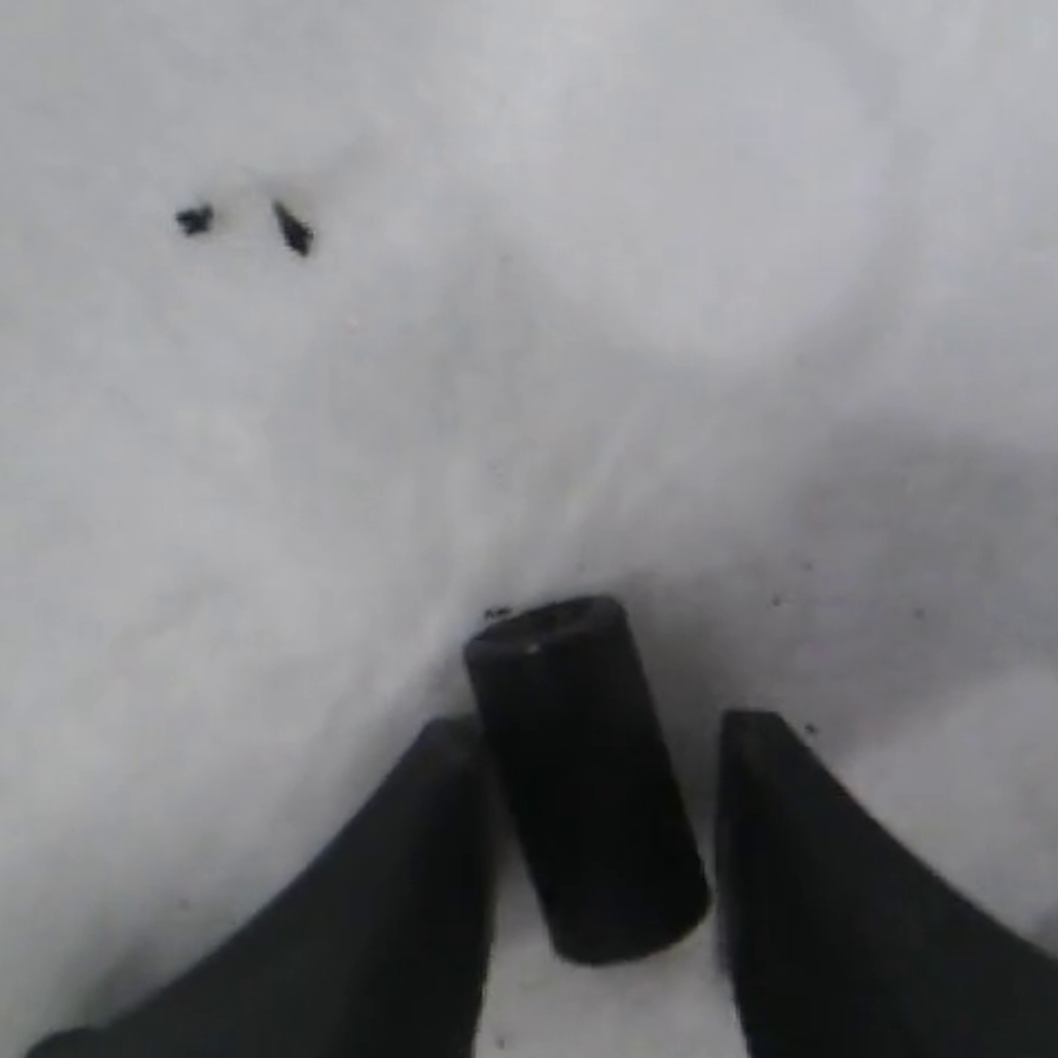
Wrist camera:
The sleeve is approximately 1.8 centimeters in width.
The estimate for the length of the sleeve is 3.7 centimeters.
The sleeve lies at roughly 11.2 centimeters from the camera.
